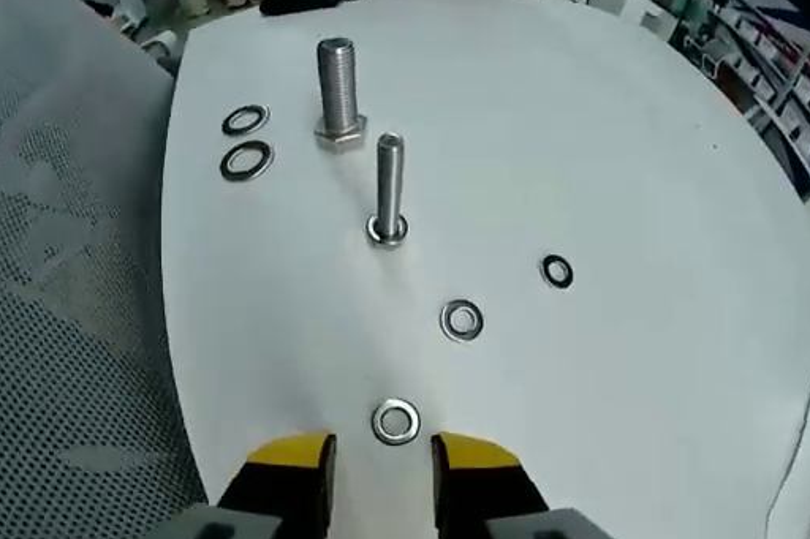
Sorting detections by x descending, would the smaller washer at pixel (255, 111) come before or after an object sitting exactly at the image centre?
a) before b) after

b) after

Sorting objects by depth in ascending order, with depth measured from the camera, which comes first, the smaller washer at pixel (255, 111) or the small washer at pixel (388, 437)?
a) the smaller washer b) the small washer

b) the small washer

After turning this image a quarter turn counterclockwise, is the small washer at pixel (388, 437) below or above the smaller washer at pixel (255, 111)?
a) below b) above

b) above

Suppose the photo is turned upside down. Does the small washer at pixel (388, 437) end up nearer the top than the smaller washer at pixel (255, 111)?
a) no b) yes

b) yes

